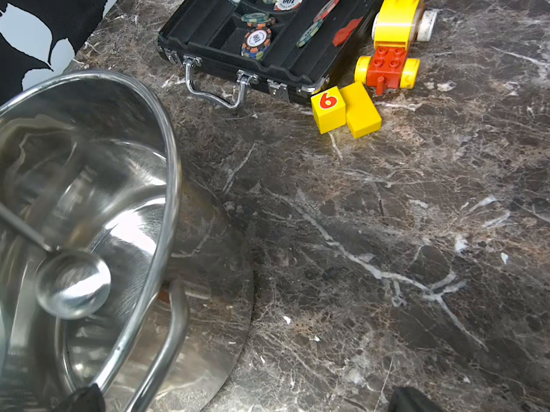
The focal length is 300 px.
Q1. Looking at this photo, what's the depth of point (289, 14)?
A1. Around 42.2 cm.

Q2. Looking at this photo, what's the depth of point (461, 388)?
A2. Around 22.6 cm.

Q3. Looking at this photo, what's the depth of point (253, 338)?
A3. Around 26.8 cm.

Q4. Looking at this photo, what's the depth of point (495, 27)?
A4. Around 36.1 cm.

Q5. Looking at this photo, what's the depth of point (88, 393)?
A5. Around 7.8 cm.

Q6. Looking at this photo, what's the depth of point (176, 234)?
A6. Around 13.9 cm.

